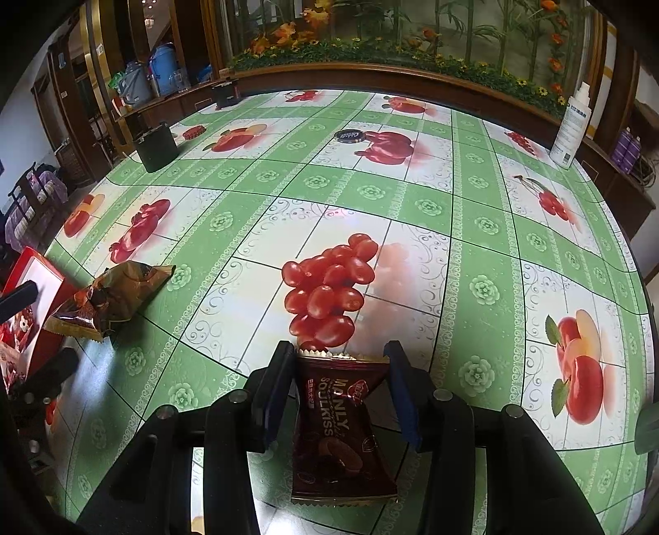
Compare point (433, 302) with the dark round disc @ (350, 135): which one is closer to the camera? point (433, 302)
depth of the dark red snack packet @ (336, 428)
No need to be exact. 91mm
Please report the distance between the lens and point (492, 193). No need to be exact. 204mm
